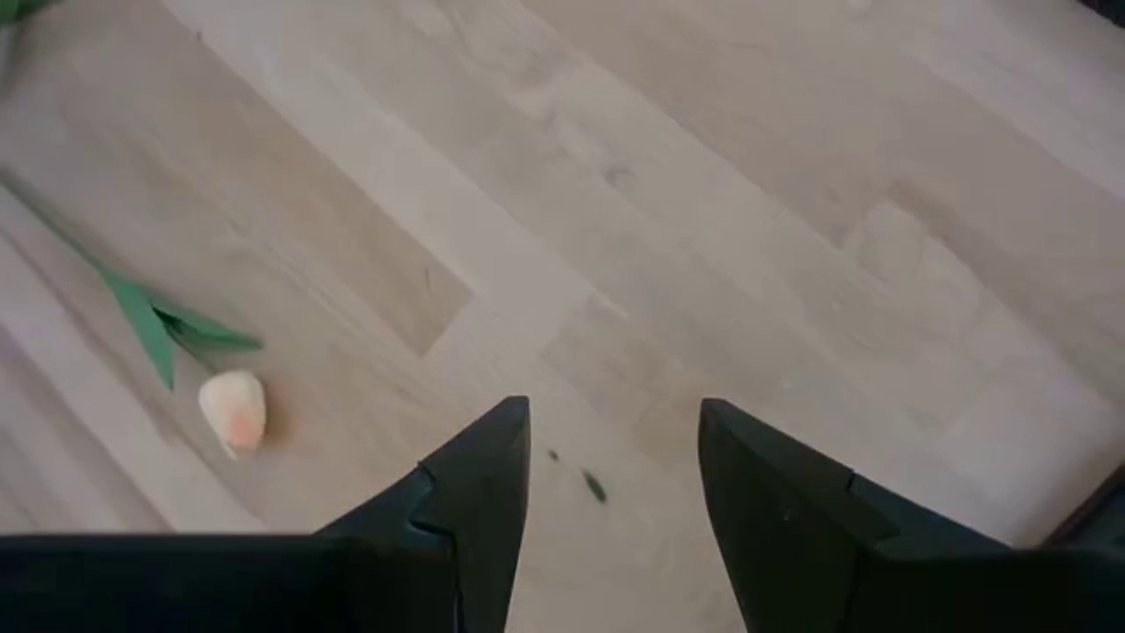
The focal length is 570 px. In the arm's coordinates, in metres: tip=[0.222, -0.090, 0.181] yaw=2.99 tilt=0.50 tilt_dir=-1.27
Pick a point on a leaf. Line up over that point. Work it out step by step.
Leaf: at (130, 296)
Spot straight below the gripper: (670, 387)
Gap right in the image ~ -0.327 m
Gap up in the image ~ 0.051 m
Image right, in the arm's axes = (cos(yaw), sin(yaw)) = (cos(2.99), sin(2.99)) = (-0.989, 0.151)
Image up, in the arm's axes = (-sin(yaw), cos(yaw)) = (-0.151, -0.989)
Move = gap right * image right + gap up * image up = -0.327 * (-0.989, 0.151) + 0.051 * (-0.151, -0.989) = (0.316, -0.100) m
New position = tip + move = (0.222, -0.090) + (0.316, -0.100) = (0.538, -0.190) m
Length of the move = sqrt(0.316**2 + (-0.100)**2) = 0.331 m
Lined up to begin with (within 0.02 m)? 0.331 >= 0.02, so no
